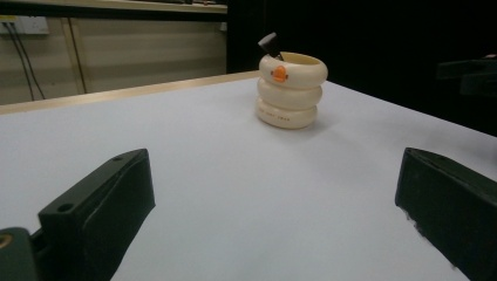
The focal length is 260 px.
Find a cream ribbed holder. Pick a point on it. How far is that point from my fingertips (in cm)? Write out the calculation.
Where the fingertips would meet: at (270, 157), depth ≈ 11.4 cm
Cream ribbed holder: at (292, 79), depth ≈ 34.8 cm
Ahead = object depth - fingertip depth = 34.8 - 11.4 = 23.4 cm
Right of the fingertips ≈ 5.0 cm
Down from the fingertips ≈ -9.2 cm
Total distance = √(ahead² + right² + down²) = √(23.4² + 5.0² + (-9.2)²) = 25.6 cm
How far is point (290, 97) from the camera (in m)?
0.363
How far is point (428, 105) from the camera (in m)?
0.867
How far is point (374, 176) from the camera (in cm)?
31.0
